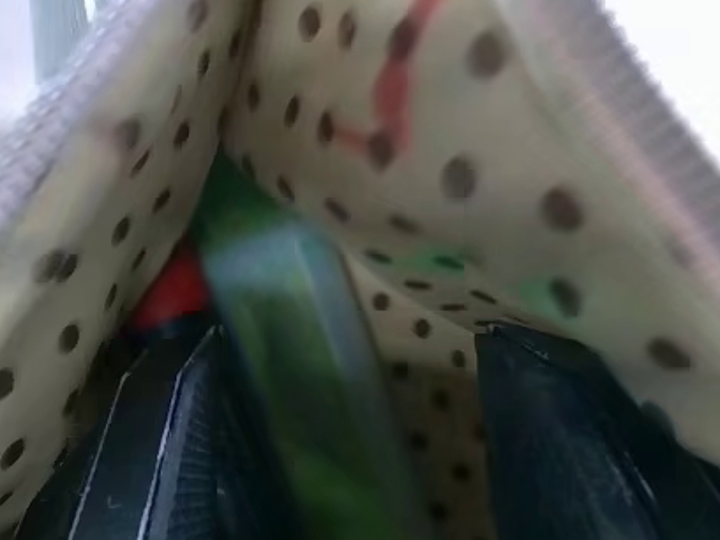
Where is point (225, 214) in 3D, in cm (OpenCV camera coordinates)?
(-2.0, -0.8, 10.1)

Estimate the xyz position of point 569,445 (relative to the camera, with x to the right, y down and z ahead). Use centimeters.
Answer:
(2.0, 1.7, 6.9)

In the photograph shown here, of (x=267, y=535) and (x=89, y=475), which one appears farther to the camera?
(x=267, y=535)

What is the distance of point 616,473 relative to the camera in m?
0.065

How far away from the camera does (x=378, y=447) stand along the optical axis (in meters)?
0.104

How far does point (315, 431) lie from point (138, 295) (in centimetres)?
3.3

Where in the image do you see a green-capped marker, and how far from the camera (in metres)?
(306, 422), 0.102 metres

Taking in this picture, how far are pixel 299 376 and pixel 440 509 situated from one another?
0.098 ft

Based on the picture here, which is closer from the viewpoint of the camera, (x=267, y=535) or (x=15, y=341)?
(x=15, y=341)

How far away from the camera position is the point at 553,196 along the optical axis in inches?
2.39

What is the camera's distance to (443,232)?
7.4 centimetres

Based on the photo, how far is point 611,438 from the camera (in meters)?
0.068

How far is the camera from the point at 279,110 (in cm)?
8.5

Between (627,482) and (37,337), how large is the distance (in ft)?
0.180

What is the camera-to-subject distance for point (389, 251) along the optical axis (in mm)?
92

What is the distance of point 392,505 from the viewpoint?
0.104 metres

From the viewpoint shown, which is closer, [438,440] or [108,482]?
[108,482]

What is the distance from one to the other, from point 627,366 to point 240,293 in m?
0.054
